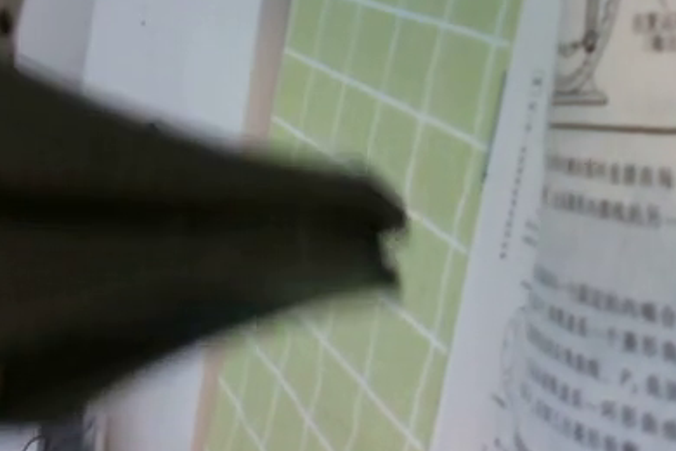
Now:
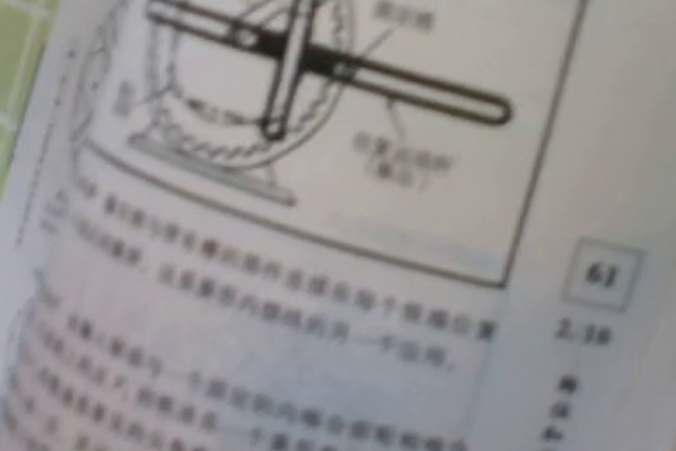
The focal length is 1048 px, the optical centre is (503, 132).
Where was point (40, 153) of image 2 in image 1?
[512, 170]
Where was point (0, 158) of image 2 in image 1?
[473, 176]
